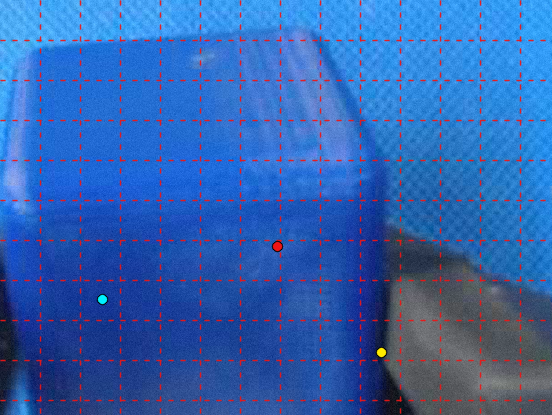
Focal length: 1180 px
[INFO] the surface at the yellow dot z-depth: 13 centimeters.
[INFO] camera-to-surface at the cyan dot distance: 12 centimeters.
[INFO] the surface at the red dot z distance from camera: 12 centimeters.
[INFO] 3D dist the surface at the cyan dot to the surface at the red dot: 2 centimeters.
